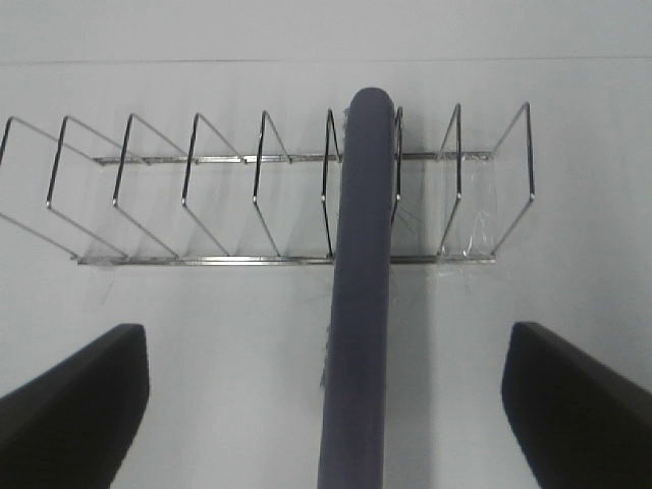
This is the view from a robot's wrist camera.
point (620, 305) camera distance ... 34.7 cm.
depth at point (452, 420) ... 33.4 cm.
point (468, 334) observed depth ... 35.0 cm.
